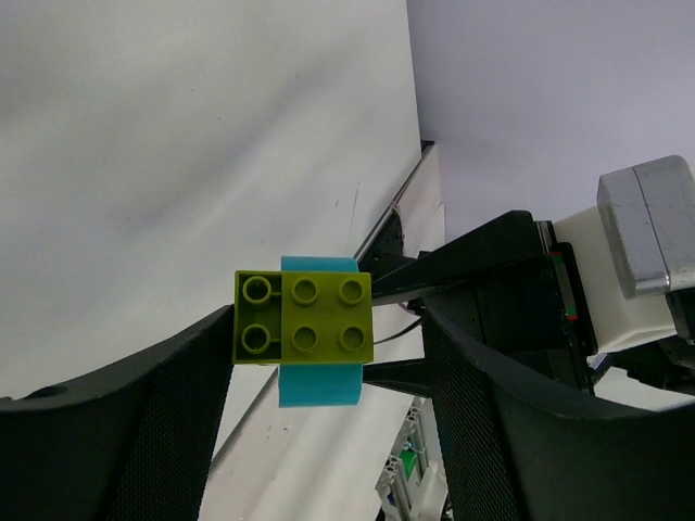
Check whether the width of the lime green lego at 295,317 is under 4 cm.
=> yes
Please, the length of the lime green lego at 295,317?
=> It's about 4.4 cm long.
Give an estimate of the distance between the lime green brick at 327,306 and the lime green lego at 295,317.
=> Somewhere around 1.1 cm.
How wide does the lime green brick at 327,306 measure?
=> About 3.0 cm across.
